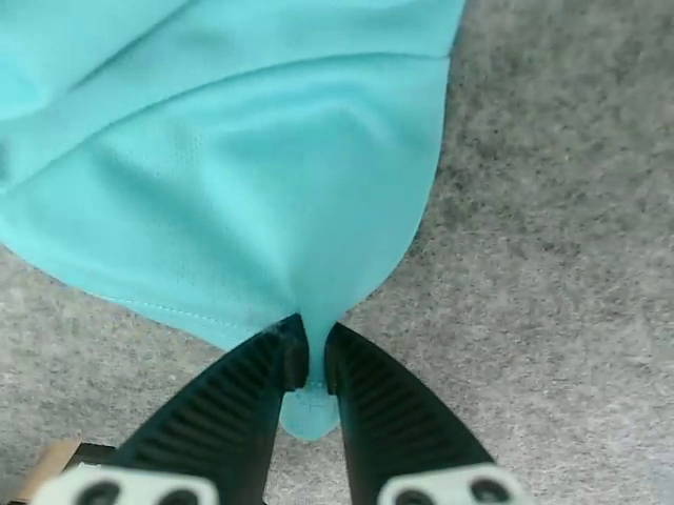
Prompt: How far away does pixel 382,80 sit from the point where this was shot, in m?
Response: About 0.115 m

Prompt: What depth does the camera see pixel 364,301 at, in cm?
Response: About 15.7 cm

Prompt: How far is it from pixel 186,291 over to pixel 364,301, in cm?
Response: About 5.6 cm

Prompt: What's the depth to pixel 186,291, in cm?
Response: About 14.6 cm

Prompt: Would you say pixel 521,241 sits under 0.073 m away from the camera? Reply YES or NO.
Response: NO

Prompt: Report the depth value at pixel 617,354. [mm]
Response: About 163 mm

